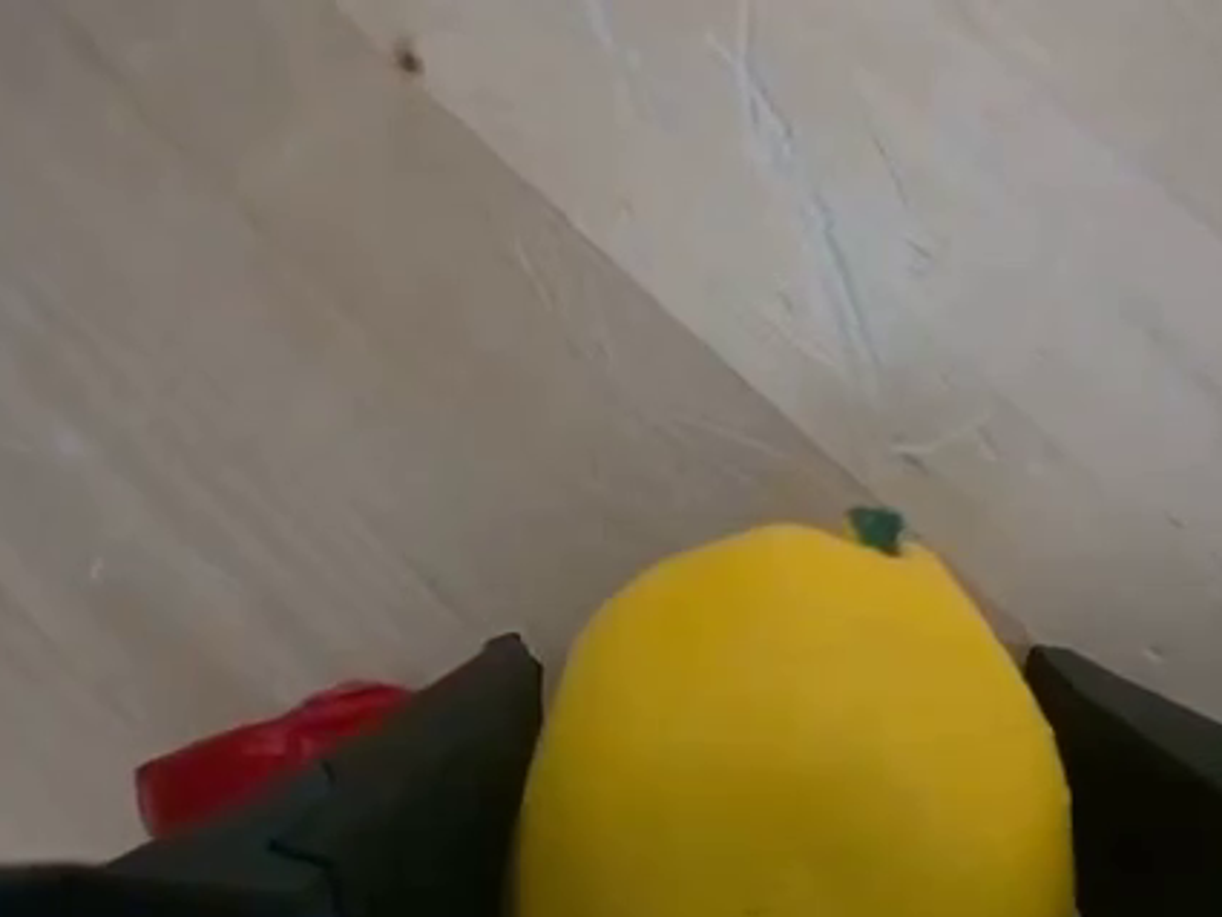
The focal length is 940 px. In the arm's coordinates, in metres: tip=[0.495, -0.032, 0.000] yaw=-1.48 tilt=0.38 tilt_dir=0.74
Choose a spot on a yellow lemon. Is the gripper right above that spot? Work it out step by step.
Yellow lemon: at (786, 777)
Spot straight below the gripper: (801, 680)
Gap right in the picture ≈ 0.004 m
Gap up in the picture ≈ 0.000 m
Picture right, in the arm's axes = (cos(yaw), sin(yaw)) = (cos(-1.48), sin(-1.48)) = (0.091, -0.996)
Picture up, in the arm's axes = (-sin(yaw), cos(yaw)) = (0.996, 0.091)
Move = gap right · picture right + gap up · picture up = 0.004 · (0.091, -0.996) + 0.000 · (0.996, 0.091) = (0.000, -0.004) m
Goal = tip + move = (0.495, -0.032) + (0.000, -0.004) = (0.495, -0.036) m
Distance to move = √(0.000² + (-0.004)²) = 0.004 m
Lined up (within 0.02 m)? 0.004 < 0.02, so yes
